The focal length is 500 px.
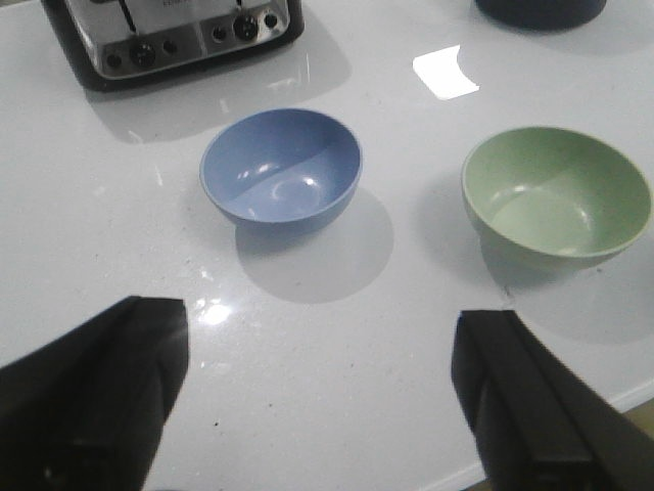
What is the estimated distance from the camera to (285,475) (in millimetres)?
320

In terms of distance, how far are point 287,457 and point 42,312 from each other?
231 millimetres

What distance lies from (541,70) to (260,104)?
30.9 centimetres

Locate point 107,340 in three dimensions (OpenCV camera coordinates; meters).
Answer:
(-0.040, 0.021, 0.091)

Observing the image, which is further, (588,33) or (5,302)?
(588,33)

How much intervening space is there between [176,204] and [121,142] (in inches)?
4.50

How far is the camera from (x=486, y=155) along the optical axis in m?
0.405

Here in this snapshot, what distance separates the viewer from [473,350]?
0.096 metres

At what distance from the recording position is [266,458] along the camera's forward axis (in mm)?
326

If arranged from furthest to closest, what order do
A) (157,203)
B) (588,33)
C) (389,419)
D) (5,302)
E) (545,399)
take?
(588,33) → (157,203) → (5,302) → (389,419) → (545,399)

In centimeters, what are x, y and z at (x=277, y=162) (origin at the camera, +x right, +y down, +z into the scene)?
(-4.7, -5.7, 47.1)

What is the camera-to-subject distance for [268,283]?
1.334 ft

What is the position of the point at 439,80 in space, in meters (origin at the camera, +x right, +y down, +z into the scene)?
(0.123, -0.156, 0.552)

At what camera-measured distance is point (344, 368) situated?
14.12 inches

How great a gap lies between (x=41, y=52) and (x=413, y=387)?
613 mm

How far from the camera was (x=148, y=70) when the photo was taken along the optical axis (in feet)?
1.796

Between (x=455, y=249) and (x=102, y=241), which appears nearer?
(x=455, y=249)

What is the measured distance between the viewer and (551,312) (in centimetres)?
37.3

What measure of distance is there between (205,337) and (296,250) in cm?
10.2

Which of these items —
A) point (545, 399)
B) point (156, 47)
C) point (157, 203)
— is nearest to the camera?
point (545, 399)

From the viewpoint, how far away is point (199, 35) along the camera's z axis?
548 mm

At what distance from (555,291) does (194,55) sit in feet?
1.419

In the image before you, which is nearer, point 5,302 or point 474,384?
point 474,384
